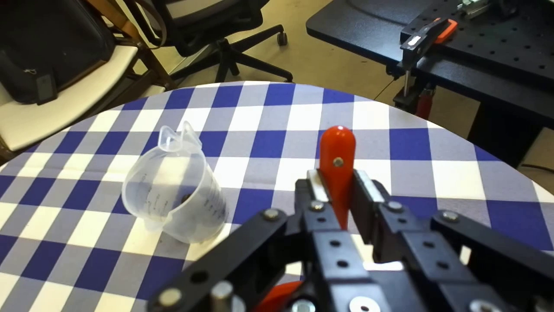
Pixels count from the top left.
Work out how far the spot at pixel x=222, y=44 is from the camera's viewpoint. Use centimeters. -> 153.3 centimetres.
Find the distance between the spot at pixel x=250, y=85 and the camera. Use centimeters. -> Depth: 47.8 centimetres.
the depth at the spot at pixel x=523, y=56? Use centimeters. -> Maybe 36.5 centimetres.
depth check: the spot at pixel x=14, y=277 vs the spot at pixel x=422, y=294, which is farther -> Farther: the spot at pixel x=14, y=277
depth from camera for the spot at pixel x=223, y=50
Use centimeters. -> 155.3 centimetres from the camera.
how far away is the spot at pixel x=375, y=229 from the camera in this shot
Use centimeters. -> I'd estimate 12.8 centimetres.
